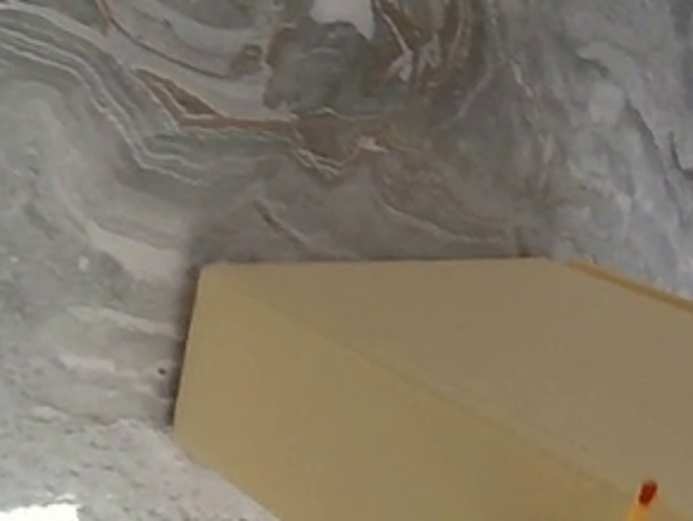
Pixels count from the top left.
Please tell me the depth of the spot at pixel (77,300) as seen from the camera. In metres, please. 0.183 metres.
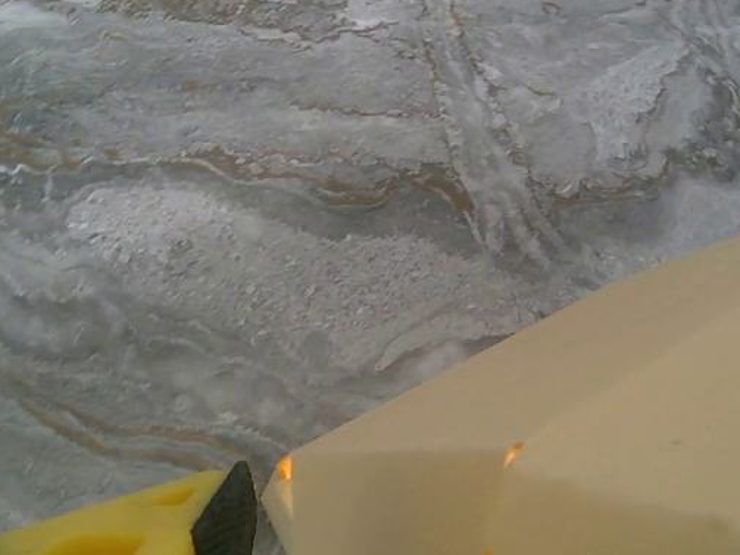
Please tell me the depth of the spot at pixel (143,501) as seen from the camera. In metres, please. 0.078 metres.
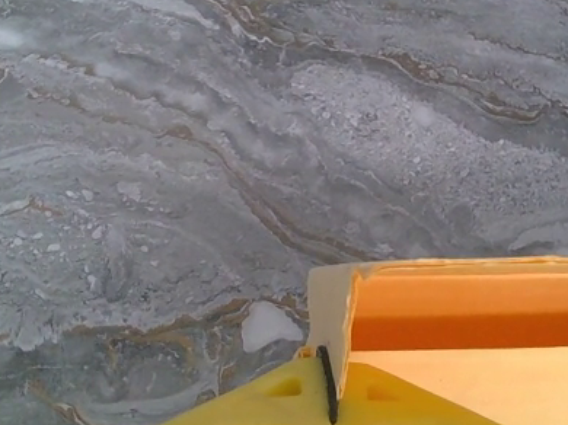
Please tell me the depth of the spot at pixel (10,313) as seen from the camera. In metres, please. 0.200 metres.
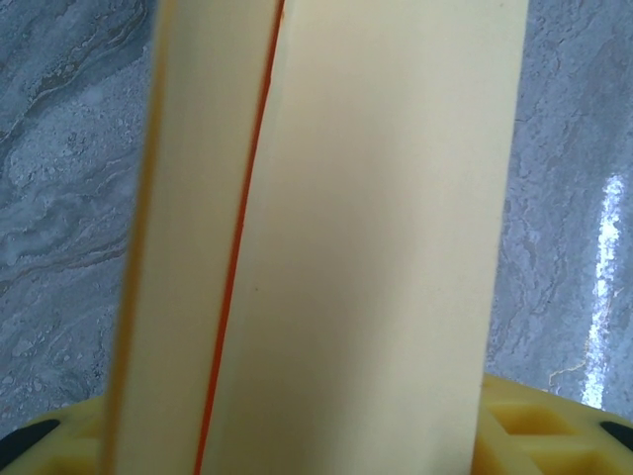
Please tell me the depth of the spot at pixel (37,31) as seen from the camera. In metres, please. 0.238 metres.
